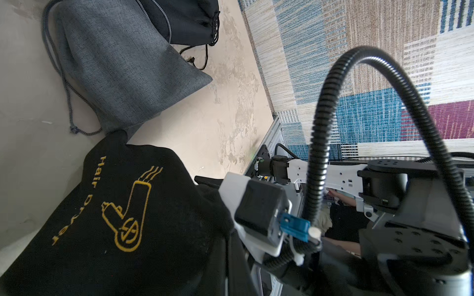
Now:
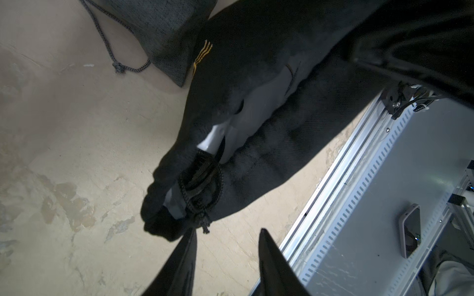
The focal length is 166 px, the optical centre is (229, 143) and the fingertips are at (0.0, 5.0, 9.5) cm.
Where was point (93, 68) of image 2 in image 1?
[50, 125]
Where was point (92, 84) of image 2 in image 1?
[43, 136]
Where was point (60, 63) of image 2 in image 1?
[20, 115]
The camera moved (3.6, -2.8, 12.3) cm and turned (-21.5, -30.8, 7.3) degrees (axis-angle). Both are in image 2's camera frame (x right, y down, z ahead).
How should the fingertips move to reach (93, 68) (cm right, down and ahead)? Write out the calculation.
Match in image 1: (50, 125)
Lens distortion: small
Without the rotation = (50, 125) rotated by (21.5, 30.8, -7.3) degrees = (170, 85)
Disparity in x = 170 − 93 = 77 px
Pixels from centre = 170 − 229 = -59 px
Depth = (focal length × move right − pixels from centre × move ahead) ÷ disparity = (166 × 3.6 − (-59) × 12.3) ÷ 77 = (597.6 − (-725.7)) ÷ 77 = 1323.3 ÷ 77 = 17.2 cm
Right of the camera ≈ -14.0 cm
Down from the camera ≈ -7.3 cm
From the fingertips = (right, down, depth) − fingertips = (-14.0, -7.3, 17.2) − (0.0, 5.0, 9.5) = (-14.0, -12.3, 7.7) cm
Would closing now pinch that exact spot? no
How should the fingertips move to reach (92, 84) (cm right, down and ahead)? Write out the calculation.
Match in image 1: (43, 136)
Lens distortion: small
Without the rotation = (43, 136) rotated by (21.5, 30.8, -7.3) degrees = (169, 95)
Disparity in x = 169 − 92 = 77 px
Pixels from centre = 169 − 229 = -60 px
Depth = (focal length × move right − pixels from centre × move ahead) ÷ disparity = (166 × 3.6 − (-60) × 12.3) ÷ 77 = (597.6 − (-738)) ÷ 77 = 1335.6 ÷ 77 = 17.3 cm
Right of the camera ≈ -14.2 cm
Down from the camera ≈ -5.8 cm
From the fingertips = (right, down, depth) − fingertips = (-14.2, -5.8, 17.3) − (0.0, 5.0, 9.5) = (-14.2, -10.8, 7.8) cm
Would closing now pinch that exact spot? no
